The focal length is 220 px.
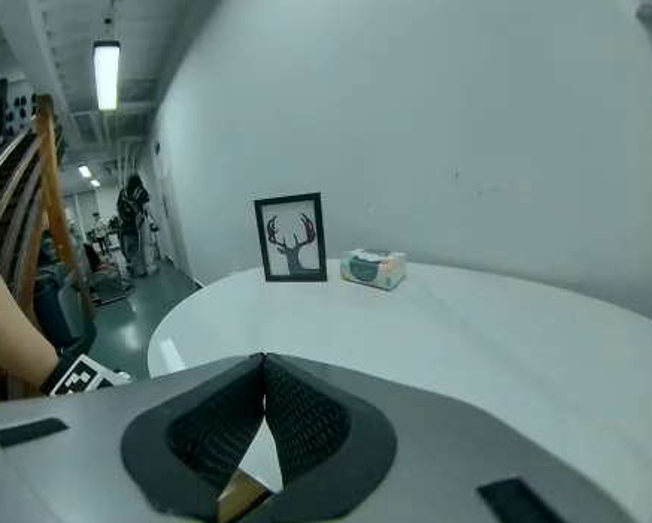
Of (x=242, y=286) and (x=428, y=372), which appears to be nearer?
(x=428, y=372)

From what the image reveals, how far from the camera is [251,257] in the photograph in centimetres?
120.8

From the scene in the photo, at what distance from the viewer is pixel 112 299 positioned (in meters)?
1.864

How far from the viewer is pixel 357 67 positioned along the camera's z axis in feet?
1.736

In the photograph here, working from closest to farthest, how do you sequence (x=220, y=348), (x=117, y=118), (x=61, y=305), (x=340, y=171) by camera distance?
1. (x=220, y=348)
2. (x=340, y=171)
3. (x=61, y=305)
4. (x=117, y=118)

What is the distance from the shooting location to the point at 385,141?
57.0 centimetres

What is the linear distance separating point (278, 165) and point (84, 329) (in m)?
1.995

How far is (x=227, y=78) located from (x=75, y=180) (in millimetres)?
4320

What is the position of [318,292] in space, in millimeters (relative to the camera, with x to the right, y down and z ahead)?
(-15, 65, 480)

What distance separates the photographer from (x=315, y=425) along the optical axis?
7.8 cm

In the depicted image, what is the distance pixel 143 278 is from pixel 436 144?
11.844 ft

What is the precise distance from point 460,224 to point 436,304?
22.9 centimetres

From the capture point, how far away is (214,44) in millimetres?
863

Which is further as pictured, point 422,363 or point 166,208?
point 166,208

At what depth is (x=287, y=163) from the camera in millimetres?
826

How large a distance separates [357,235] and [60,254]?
2555 millimetres

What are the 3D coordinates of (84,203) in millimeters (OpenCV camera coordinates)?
(-4400, -1050, 2582)

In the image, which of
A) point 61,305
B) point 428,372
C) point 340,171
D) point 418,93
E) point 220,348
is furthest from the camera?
point 61,305

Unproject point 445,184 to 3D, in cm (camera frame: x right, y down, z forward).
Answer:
(28.9, -17.5, 51.5)

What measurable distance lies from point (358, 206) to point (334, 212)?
9.4 centimetres

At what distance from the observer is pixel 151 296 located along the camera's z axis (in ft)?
6.851

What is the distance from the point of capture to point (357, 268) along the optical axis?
493 mm

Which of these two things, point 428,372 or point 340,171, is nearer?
point 428,372
